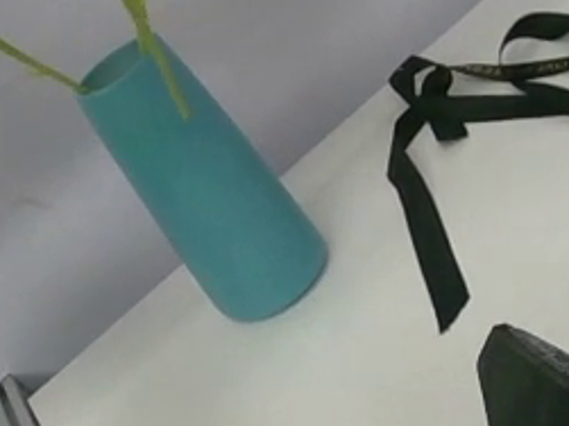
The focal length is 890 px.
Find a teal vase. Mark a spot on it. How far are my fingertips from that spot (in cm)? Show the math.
Where the fingertips would meet: pixel (225, 351), depth ~ 14.9 cm
Teal vase: pixel (245, 239), depth ~ 63.0 cm
Ahead = object depth - fingertip depth = 63.0 - 14.9 = 48.1 cm
Right of the fingertips ~ 1.1 cm
Down from the fingertips ~ -2.5 cm
Distance = sqrt(ahead**2 + right**2 + down**2) = sqrt(48.1**2 + 1.1**2 + (-2.5)**2) = 48.2 cm
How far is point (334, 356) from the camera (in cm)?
60.1
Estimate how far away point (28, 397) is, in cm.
78.2
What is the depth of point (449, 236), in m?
0.627
